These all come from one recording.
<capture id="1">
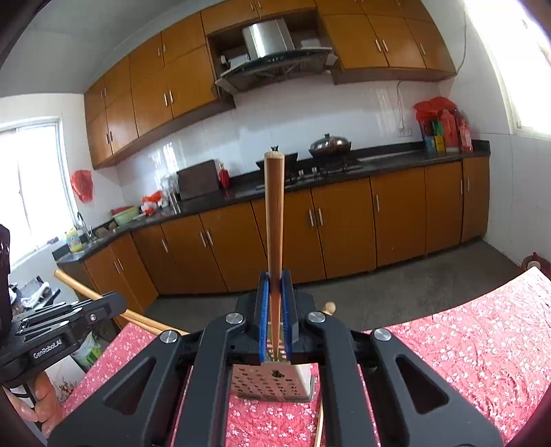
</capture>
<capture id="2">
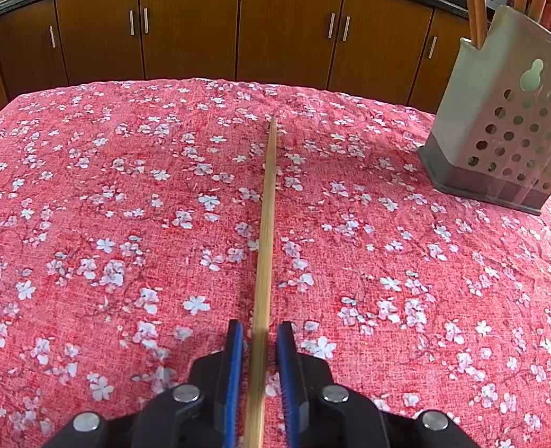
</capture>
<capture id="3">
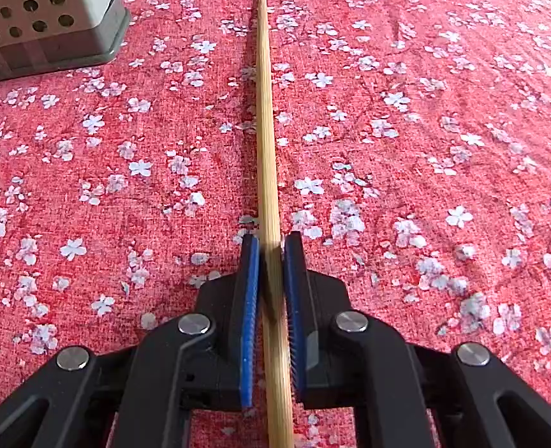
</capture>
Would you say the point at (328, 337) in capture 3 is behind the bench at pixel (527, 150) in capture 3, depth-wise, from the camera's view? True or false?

false

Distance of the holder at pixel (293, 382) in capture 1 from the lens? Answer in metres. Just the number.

0.22

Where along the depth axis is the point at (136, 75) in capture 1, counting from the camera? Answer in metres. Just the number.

1.27

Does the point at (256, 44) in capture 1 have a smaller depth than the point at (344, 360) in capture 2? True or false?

false

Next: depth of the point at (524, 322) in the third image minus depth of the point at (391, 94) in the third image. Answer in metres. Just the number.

-0.06

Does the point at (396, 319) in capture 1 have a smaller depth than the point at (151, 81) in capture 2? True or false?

false

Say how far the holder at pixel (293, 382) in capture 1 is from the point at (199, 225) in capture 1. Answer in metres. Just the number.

1.35

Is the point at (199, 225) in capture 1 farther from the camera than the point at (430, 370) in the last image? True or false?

true

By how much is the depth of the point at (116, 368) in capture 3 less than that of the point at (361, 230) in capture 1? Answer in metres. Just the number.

1.25

